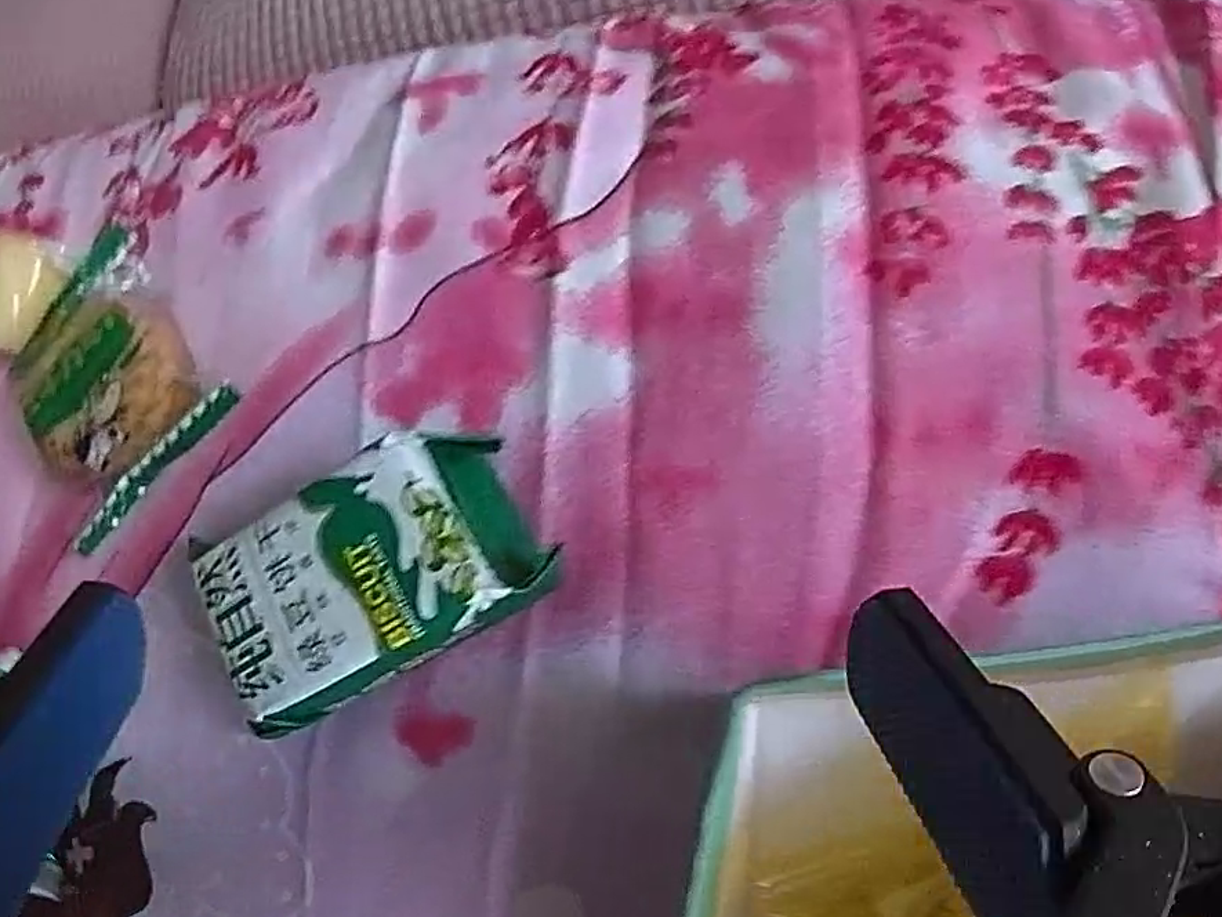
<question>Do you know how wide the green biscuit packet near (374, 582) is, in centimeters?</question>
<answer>4.2</answer>
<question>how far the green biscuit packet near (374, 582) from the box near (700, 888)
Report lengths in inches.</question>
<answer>3.3</answer>
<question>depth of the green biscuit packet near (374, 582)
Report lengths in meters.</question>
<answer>0.158</answer>
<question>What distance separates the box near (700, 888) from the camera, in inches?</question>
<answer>4.4</answer>
